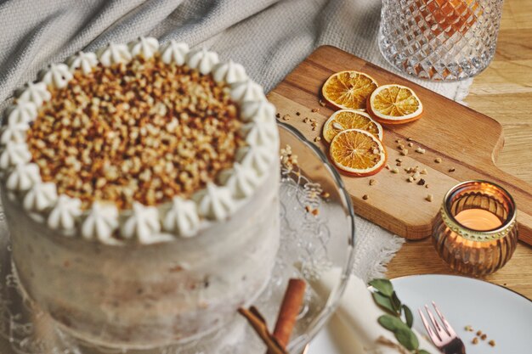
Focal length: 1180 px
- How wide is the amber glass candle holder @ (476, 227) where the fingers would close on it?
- Approximately 7.1 cm.
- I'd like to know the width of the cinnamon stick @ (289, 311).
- The cinnamon stick @ (289, 311): about 1.3 cm.
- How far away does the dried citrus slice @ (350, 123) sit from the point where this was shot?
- About 116.7 cm from the camera.
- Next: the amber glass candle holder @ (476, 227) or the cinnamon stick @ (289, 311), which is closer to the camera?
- The nearer one is the cinnamon stick.
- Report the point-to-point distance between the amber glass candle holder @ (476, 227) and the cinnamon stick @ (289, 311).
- Best guess: 25.9 cm.
